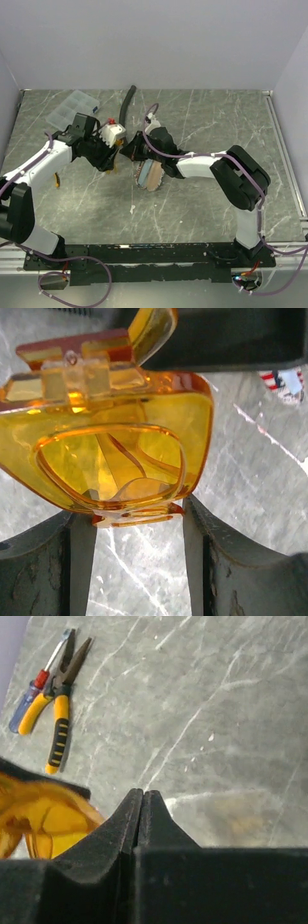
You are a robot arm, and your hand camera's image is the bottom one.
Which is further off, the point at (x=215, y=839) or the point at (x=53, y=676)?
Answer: the point at (x=53, y=676)
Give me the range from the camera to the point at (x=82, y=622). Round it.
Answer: 40 cm
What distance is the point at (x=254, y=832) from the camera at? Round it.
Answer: 22 cm
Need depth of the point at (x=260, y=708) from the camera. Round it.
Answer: 22 cm
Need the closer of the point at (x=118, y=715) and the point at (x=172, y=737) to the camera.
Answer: the point at (x=172, y=737)
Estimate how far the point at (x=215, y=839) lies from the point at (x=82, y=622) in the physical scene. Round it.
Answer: 29 cm
